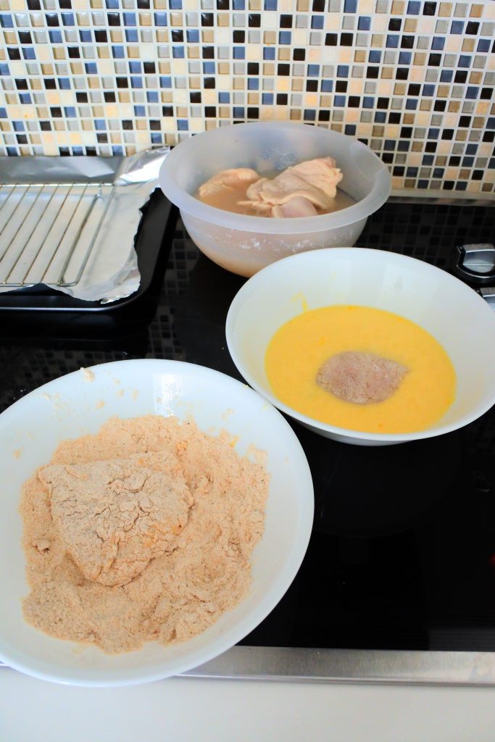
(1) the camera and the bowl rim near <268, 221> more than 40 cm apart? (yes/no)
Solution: yes
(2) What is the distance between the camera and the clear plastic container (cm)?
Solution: 100.1
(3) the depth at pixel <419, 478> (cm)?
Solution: 78.8
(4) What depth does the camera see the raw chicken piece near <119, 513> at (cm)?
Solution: 71.4
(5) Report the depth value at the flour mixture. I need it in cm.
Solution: 70.6
